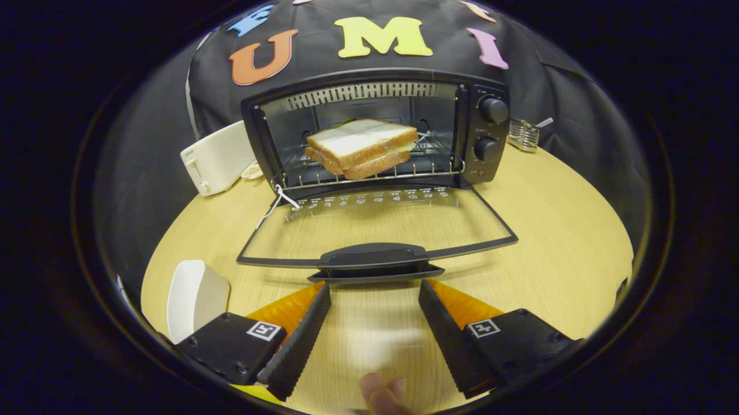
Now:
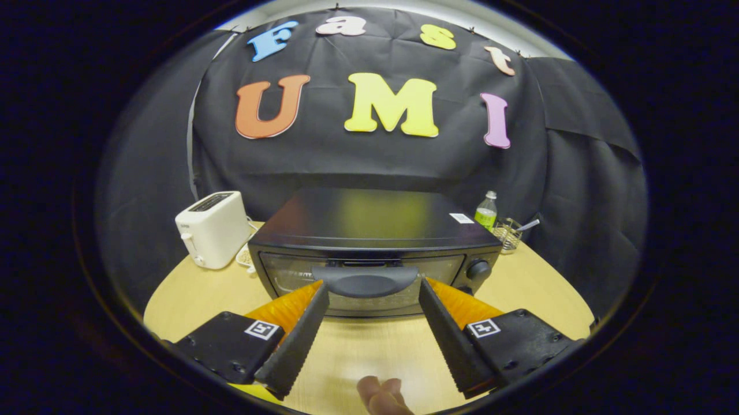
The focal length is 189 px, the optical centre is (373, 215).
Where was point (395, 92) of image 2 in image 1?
[382, 27]
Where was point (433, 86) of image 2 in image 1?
[418, 21]
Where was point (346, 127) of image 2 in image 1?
[340, 54]
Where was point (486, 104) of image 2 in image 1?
[475, 36]
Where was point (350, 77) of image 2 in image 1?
[336, 22]
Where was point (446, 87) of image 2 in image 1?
[431, 23]
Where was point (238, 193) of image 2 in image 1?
[240, 121]
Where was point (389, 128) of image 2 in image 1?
[382, 51]
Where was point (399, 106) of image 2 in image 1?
[389, 36]
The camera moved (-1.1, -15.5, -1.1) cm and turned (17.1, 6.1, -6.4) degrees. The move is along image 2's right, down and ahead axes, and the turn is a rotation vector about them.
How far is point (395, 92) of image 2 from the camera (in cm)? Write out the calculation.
Match in image 1: (382, 27)
Lens distortion: too large to triangulate
Depth by eye ~ 54.6 cm
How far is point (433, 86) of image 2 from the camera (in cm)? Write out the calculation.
Match in image 1: (418, 21)
Lens distortion: too large to triangulate
Depth by eye ~ 55.0 cm
